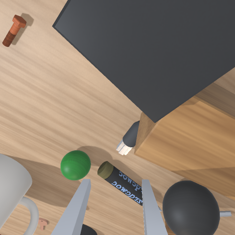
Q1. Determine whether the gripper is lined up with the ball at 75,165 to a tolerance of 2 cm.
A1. No

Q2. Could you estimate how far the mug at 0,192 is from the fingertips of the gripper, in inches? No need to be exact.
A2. I'd put it at 6 in.

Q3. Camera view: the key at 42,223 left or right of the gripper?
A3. It's left for the key at 42,223.

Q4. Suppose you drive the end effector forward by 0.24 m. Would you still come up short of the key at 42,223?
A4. No

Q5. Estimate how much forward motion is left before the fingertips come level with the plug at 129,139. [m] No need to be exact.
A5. Approximately 0.04 m.

